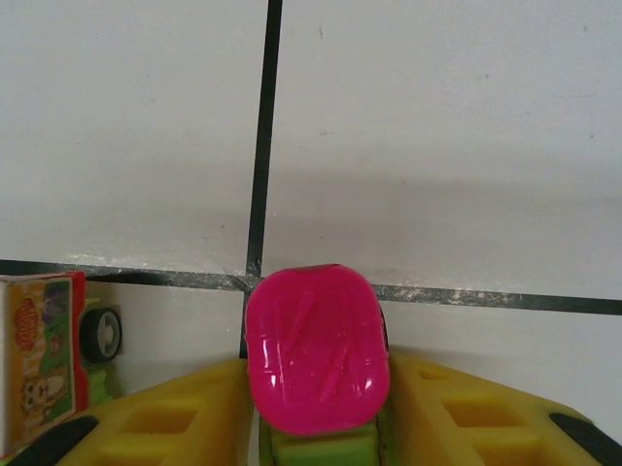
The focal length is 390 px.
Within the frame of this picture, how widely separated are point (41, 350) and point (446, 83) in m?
0.113

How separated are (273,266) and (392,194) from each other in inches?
1.43

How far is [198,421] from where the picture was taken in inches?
2.47

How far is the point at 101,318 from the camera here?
0.294 ft

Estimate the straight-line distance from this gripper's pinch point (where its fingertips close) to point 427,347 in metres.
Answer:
0.029

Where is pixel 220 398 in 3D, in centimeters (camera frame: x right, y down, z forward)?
(-1.7, 3.0, 7.0)

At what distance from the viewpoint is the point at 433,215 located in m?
0.101

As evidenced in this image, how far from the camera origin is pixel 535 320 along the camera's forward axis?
99mm

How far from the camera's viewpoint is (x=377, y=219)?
10.1cm

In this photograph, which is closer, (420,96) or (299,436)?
(299,436)

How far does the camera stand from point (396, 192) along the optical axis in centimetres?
10.2

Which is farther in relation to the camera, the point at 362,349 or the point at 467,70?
the point at 467,70

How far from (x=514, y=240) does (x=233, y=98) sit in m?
0.084

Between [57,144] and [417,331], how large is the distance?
10.8cm

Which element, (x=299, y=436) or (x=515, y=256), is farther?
(x=515, y=256)

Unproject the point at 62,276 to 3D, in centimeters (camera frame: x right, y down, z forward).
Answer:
(-5.1, 0.8, 7.8)

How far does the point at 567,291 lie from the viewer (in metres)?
0.099

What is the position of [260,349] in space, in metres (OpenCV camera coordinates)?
(-0.008, 0.019, 0.065)

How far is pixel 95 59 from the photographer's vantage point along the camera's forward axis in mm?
105

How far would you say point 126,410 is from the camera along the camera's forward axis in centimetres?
6.6

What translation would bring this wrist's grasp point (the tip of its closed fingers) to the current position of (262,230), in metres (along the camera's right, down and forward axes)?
(-0.015, -0.036, 0.008)

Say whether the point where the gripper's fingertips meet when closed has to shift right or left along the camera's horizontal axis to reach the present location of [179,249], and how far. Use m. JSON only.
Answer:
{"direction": "left", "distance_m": 0.036}

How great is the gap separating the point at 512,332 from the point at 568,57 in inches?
3.03

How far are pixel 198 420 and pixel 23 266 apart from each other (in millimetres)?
71
